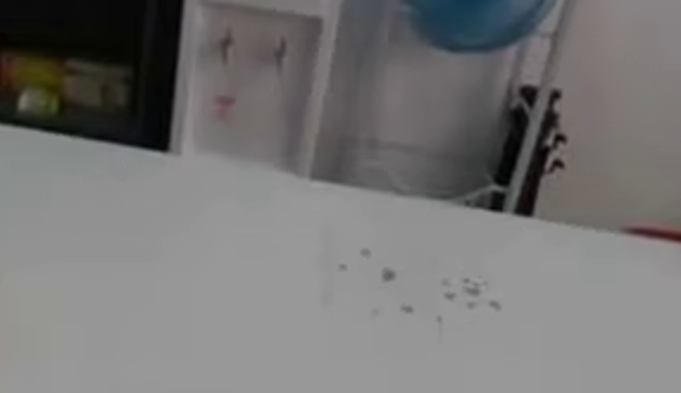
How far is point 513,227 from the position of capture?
0.642m

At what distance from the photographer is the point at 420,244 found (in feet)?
1.892

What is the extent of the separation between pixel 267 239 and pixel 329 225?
0.059 m

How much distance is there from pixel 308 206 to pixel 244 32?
38.93 inches

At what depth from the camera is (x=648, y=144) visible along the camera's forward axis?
2.009 metres

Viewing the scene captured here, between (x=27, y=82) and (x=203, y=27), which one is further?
(x=27, y=82)

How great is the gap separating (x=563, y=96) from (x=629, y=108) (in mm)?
162

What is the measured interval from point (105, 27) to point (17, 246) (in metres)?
1.496

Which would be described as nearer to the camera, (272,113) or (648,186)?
(272,113)

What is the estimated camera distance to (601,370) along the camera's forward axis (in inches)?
18.13

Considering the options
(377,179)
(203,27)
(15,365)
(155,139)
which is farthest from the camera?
(377,179)

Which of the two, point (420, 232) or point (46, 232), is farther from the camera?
point (420, 232)

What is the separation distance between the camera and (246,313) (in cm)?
43.9

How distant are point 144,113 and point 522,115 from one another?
87.0 cm

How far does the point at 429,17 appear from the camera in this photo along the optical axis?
153.5 centimetres

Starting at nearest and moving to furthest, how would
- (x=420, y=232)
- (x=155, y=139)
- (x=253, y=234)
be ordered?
(x=253, y=234)
(x=420, y=232)
(x=155, y=139)

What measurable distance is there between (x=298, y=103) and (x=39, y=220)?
44.27 inches

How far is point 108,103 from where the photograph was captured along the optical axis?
5.912 feet

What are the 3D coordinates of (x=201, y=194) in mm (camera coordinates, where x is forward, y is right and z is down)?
(586, -107, -2)

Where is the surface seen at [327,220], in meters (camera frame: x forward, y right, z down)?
(0.582, -0.011, 0.018)

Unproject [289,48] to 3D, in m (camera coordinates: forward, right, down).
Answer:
(1.549, -0.105, -0.284)

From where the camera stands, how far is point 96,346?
0.380 metres

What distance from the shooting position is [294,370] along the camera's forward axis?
0.396m
